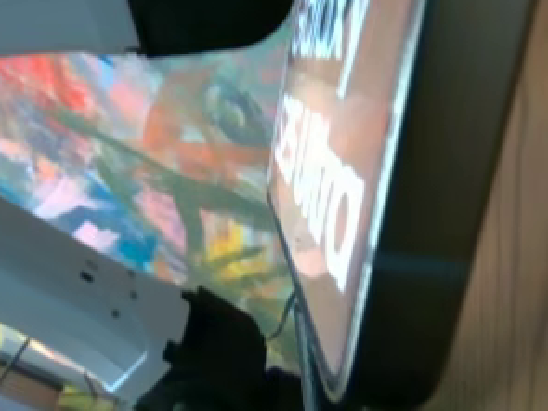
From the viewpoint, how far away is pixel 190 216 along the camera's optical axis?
120.5cm

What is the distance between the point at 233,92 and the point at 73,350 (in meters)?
0.657

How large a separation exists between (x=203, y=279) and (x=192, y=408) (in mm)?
1000

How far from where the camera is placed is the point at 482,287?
381 millimetres

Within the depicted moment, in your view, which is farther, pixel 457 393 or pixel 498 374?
pixel 457 393

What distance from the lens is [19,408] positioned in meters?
1.632

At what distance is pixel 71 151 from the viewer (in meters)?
1.141

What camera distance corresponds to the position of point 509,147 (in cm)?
42.6

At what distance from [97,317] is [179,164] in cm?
76.5

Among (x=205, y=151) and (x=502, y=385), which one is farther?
(x=205, y=151)

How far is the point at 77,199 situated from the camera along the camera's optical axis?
4.092ft

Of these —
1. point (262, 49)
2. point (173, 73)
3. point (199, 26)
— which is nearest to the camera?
point (199, 26)

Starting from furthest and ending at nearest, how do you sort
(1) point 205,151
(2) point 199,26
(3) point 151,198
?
1. (3) point 151,198
2. (1) point 205,151
3. (2) point 199,26

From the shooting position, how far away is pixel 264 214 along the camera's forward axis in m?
1.151

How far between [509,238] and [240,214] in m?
0.820

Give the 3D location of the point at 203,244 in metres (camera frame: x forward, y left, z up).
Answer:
(1.262, 0.144, -0.082)

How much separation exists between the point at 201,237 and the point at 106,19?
103.2cm

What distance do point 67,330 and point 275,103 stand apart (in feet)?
2.139

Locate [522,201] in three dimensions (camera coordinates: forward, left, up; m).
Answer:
(0.381, -0.162, 0.002)

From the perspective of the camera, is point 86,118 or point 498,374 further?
point 86,118

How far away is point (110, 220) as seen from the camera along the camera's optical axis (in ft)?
4.169

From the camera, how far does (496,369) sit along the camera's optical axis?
1.088ft

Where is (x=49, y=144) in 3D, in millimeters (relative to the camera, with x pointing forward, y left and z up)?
(1142, 410, 111)
